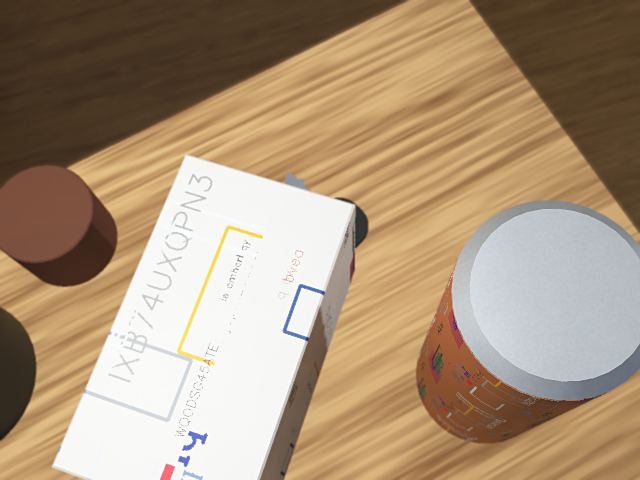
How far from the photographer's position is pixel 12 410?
0.316 meters

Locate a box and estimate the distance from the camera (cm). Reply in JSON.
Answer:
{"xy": [217, 334], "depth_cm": 25.5}

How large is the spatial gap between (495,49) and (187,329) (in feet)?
0.693

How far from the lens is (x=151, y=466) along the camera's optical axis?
0.243 metres

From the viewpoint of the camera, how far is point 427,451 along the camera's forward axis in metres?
0.315

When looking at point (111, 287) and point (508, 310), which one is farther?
point (111, 287)

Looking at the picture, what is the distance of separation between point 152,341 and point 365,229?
12.2 centimetres

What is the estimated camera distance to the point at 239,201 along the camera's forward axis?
0.271 metres

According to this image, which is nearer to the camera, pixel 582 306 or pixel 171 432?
pixel 582 306

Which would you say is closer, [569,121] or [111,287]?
[111,287]

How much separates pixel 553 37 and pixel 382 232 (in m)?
1.467

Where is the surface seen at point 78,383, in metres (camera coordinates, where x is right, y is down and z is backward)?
(-0.102, 0.060, -0.330)

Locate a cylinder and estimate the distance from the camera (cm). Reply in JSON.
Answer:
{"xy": [55, 226], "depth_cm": 31.5}

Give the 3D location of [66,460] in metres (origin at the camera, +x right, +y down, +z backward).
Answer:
(-0.079, 0.069, -0.244)

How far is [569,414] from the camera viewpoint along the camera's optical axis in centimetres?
31.8

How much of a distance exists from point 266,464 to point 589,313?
0.110m

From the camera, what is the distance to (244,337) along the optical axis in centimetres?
25.5

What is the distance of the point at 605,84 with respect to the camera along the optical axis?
64.07 inches

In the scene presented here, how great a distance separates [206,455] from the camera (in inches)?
9.57
